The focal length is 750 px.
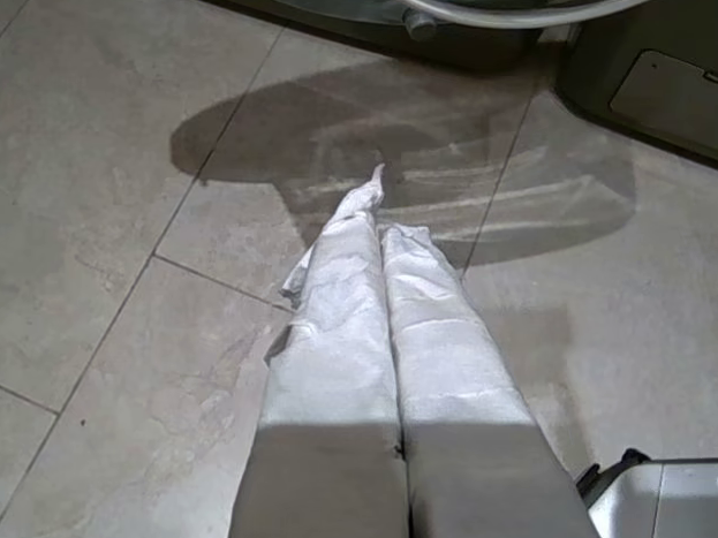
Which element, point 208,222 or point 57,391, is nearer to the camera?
point 57,391

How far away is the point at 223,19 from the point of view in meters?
1.013

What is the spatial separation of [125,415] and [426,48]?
585 mm

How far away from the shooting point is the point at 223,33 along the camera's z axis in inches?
39.46

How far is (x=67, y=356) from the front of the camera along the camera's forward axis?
808mm

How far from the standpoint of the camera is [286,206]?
0.903 metres

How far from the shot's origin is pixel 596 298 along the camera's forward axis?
0.882 m

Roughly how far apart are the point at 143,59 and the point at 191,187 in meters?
0.208

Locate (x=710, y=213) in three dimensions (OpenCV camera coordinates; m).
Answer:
(0.422, -0.067, 0.939)

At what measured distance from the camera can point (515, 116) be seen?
0.978 meters

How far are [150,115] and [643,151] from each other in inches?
24.49

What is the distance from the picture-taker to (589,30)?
0.877 metres

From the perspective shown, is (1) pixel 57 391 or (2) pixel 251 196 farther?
(2) pixel 251 196

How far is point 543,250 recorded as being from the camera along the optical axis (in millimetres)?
902

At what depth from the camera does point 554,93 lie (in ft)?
3.270

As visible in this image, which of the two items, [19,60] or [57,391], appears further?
[19,60]

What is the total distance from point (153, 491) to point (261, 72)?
1.776 ft

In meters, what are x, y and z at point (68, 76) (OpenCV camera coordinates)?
(-0.379, -0.251, 0.957)

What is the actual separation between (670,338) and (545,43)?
42.0cm

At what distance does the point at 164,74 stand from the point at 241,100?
110 millimetres

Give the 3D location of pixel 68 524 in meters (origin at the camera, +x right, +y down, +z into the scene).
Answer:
(-0.295, 0.259, 0.739)
